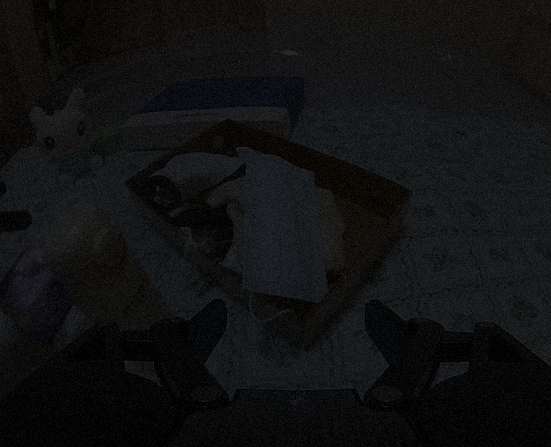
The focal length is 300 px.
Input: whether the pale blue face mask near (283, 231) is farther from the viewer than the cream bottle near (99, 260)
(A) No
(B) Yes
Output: B
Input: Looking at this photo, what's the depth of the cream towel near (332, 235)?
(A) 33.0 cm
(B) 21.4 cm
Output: A
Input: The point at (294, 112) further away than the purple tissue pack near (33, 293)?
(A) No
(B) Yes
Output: B
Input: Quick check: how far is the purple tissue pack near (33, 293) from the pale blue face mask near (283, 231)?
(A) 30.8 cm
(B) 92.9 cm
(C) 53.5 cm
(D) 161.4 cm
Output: A
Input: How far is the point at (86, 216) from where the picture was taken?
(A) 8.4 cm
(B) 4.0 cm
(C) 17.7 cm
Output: C
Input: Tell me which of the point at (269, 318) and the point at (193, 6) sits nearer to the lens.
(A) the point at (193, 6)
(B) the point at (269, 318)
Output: B
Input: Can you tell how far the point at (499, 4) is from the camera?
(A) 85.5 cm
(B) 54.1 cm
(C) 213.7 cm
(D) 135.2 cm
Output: A
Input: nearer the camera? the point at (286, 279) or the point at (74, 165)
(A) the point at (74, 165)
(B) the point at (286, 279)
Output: B
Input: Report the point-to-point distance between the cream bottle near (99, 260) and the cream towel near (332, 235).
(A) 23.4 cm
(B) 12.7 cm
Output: A
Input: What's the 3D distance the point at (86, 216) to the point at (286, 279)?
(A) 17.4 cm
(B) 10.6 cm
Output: A
